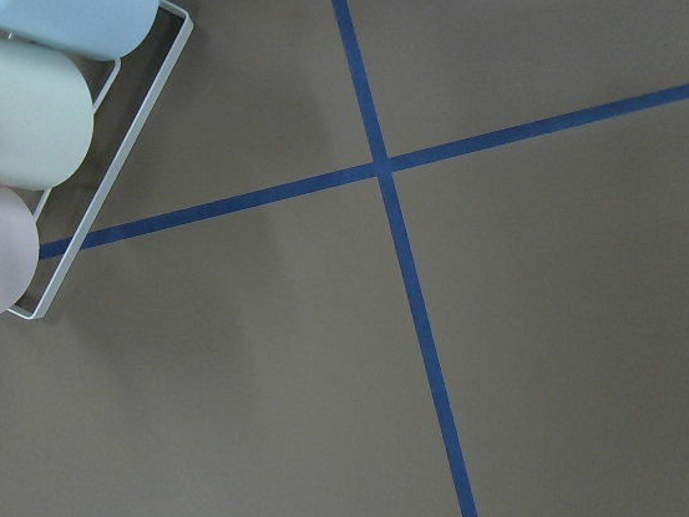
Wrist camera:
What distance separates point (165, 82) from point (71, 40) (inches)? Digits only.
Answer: 4.3
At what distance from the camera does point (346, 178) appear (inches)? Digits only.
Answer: 15.5
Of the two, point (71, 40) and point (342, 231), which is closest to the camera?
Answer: point (71, 40)
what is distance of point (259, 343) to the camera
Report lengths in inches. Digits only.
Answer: 15.2
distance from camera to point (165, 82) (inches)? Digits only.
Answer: 15.5
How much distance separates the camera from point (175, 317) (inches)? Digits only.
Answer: 15.2
